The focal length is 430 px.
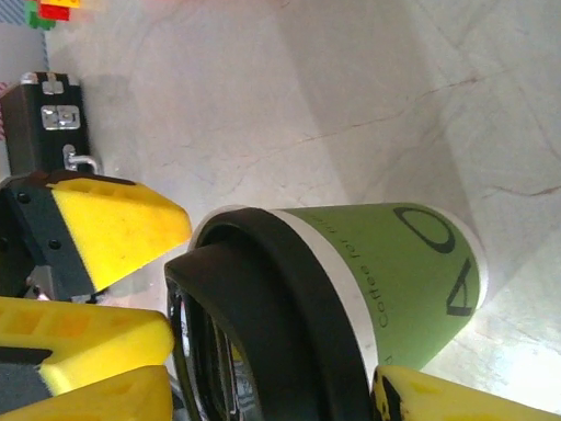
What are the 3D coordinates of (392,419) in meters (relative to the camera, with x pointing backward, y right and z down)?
(-0.077, 0.020, 0.038)

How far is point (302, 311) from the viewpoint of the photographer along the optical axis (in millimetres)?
108

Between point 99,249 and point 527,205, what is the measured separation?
190mm

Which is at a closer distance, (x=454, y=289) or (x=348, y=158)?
(x=454, y=289)

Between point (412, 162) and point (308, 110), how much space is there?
74 mm

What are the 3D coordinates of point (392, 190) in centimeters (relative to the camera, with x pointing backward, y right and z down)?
(-22.0, 5.6, -1.0)

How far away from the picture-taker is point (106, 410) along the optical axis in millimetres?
68

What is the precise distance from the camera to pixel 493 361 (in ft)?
0.632

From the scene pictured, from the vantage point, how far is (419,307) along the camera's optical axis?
0.135 m

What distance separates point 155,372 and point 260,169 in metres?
0.222

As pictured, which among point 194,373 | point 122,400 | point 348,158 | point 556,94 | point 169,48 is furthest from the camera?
point 169,48

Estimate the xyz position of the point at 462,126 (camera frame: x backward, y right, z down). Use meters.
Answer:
(-0.190, 0.079, -0.036)

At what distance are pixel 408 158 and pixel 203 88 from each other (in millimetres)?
186

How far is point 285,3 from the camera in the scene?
0.843 feet

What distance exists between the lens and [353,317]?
11.3cm

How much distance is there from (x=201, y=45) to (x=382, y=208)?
225mm

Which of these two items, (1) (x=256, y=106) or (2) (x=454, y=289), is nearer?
(2) (x=454, y=289)

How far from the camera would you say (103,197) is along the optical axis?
0.194m

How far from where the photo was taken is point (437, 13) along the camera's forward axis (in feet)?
0.627

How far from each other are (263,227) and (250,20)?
20.6 cm

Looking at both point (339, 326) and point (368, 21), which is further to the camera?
point (368, 21)

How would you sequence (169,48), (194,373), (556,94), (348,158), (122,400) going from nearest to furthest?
1. (122,400)
2. (194,373)
3. (556,94)
4. (348,158)
5. (169,48)

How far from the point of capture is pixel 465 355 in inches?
7.98
